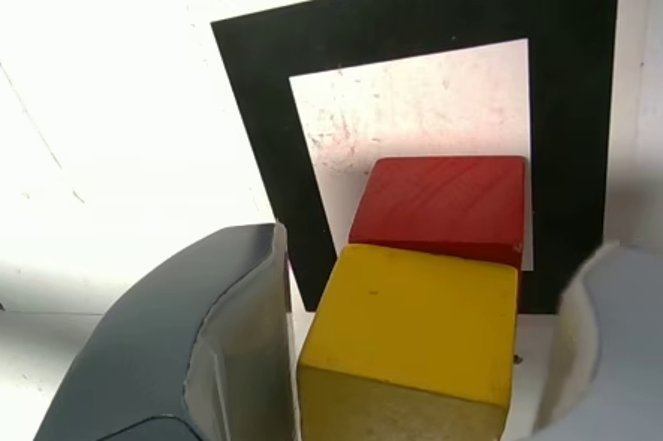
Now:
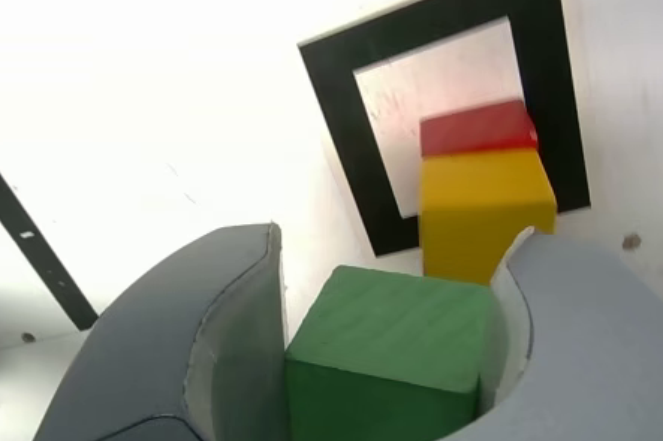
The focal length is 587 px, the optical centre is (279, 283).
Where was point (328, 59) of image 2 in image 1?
[253, 48]
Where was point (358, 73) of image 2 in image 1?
[296, 82]
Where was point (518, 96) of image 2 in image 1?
[522, 153]
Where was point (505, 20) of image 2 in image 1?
[522, 44]
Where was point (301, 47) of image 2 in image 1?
[215, 24]
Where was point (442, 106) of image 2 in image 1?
[410, 146]
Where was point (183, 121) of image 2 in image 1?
[61, 99]
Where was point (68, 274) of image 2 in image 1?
out of view
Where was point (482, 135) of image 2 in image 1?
[445, 222]
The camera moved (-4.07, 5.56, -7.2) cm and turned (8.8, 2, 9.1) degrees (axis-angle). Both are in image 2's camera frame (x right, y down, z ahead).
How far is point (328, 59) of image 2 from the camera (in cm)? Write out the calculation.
Same point in image 1: (253, 48)
Lens distortion: small
With the camera's turn undone = (253, 48) rotated by (-8.8, -2, -9.1) degrees = (206, 155)
Shift in x = 206 - 328 = -122 px
Pixels from centre = 206 - 279 = -73 px
Depth = (focal length × move right - pixels from centre × move ahead) / shift = (587 × (-4.07) - (-73) × (-7.2)) / (-122) = (-2389.09 - 525.6) / (-122) = -2914.69 / (-122) = 23.9 cm
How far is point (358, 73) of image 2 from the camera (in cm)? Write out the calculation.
Same point in image 1: (296, 82)
Lens distortion: small
With the camera's turn undone = (296, 82) rotated by (-8.8, -2, -9.1) degrees = (251, 179)
Shift in x = 251 - 358 = -107 px
Pixels from centre = 251 - 279 = -28 px
Depth = (focal length × move right - pixels from centre × move ahead) / shift = (587 × (-4.07) - (-28) × (-7.2)) / (-107) = (-2389.09 - 201.6) / (-107) = -2590.69 / (-107) = 24.2 cm
